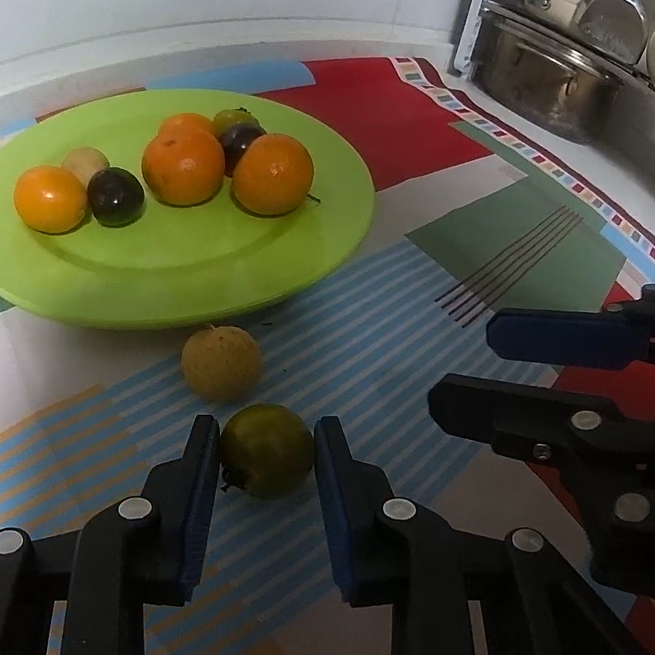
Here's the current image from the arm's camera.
Operator: Can I get the width of the tan round fruit seen at (221, 364)?
(1) 2.7 centimetres (2) 4.5 centimetres
Robot: (1) 2.7 centimetres
Operator: Guess how far the small green fruit seen at (265, 459) is from the lens.
(1) 11.2 centimetres (2) 20.4 centimetres (3) 68.1 centimetres (4) 37.3 centimetres
Robot: (1) 11.2 centimetres
Operator: How far away does the green plate seen at (167, 307) sit from the point where this was shot?
(1) 22.3 centimetres (2) 10.3 centimetres (3) 15.2 centimetres
Robot: (3) 15.2 centimetres
Operator: Please tell me the depth of the tan round fruit seen at (221, 364) as seen from the camera.
(1) 9.1 centimetres (2) 13.5 centimetres (3) 20.1 centimetres (4) 6.1 centimetres
Robot: (2) 13.5 centimetres
